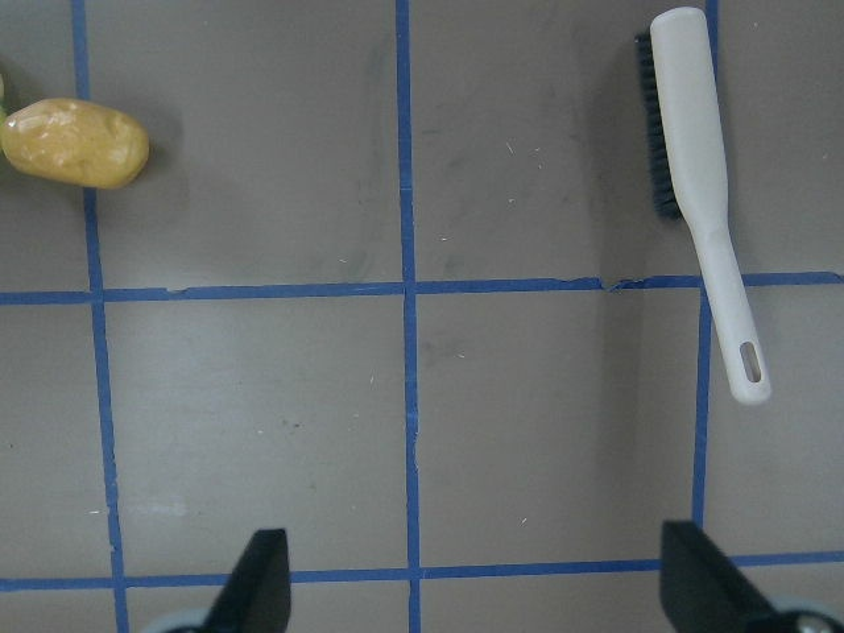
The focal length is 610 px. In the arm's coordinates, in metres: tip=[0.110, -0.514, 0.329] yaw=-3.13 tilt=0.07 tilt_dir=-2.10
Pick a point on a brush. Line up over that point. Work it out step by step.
Brush: pixel (675, 53)
Where the gripper would land: (429, 371)
Offset right in the image ≈ 0.173 m
Offset up in the image ≈ 0.224 m
Image right, in the arm's axes = (cos(yaw), sin(yaw)) = (cos(-3.13), sin(-3.13)) = (-1.000, -0.012)
Image up, in the arm's axes = (-sin(yaw), cos(yaw)) = (0.012, -1.000)
Move = offset right × image right + offset up × image up = 0.173 × (-1.000, -0.012) + 0.224 × (0.012, -1.000) = (-0.170, -0.226) m
New position = tip + move = (0.110, -0.514) + (-0.170, -0.226) = (-0.060, -0.740) m
Distance to move = √((-0.170)² + (-0.226)²) = 0.283 m
Lined up to begin with (within 0.02 m)? 0.283 ≥ 0.02, so no
